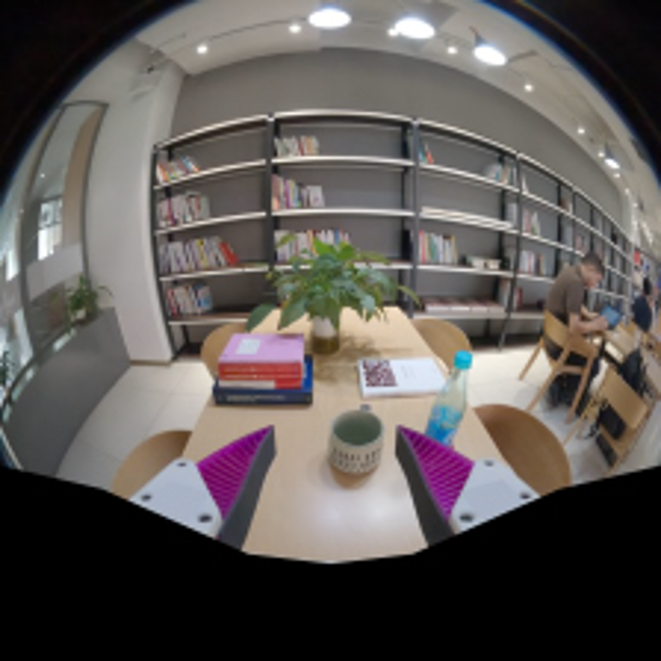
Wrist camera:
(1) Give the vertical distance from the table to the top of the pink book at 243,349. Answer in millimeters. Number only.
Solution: 123
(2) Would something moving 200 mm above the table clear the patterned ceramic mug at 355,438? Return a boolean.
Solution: True
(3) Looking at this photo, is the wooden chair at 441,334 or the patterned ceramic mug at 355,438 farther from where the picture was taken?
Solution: wooden chair
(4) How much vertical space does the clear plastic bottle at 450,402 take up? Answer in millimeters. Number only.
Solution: 225
